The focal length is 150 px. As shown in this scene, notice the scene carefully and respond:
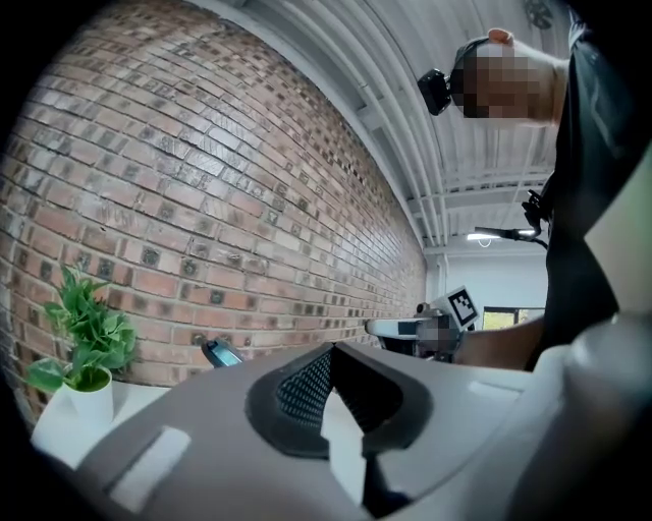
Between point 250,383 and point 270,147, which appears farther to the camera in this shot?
point 270,147

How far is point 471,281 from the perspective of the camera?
2491 millimetres

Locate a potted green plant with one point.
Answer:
[87,326]

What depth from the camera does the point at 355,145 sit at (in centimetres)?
98.2

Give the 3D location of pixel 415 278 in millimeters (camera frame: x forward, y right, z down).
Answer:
(2204, 1351, 259)

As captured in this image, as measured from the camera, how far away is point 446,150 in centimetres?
132.5

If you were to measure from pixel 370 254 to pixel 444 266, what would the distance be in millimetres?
2875

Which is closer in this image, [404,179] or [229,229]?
[229,229]

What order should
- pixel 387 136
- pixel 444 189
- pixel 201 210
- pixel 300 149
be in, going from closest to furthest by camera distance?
pixel 201 210 < pixel 300 149 < pixel 387 136 < pixel 444 189

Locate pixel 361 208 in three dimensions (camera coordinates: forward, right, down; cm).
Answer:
(99.2, 22.1, -36.3)

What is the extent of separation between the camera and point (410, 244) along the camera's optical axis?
1.985 meters

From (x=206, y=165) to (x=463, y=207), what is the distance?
110.64 inches

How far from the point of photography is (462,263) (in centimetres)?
270.7

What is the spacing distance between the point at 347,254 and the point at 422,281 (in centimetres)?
257.7

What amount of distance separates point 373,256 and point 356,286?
1.008 feet

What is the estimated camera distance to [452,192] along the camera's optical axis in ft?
6.071

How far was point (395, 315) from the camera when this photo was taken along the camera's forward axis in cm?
147.3

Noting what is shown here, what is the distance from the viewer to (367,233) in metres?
1.042
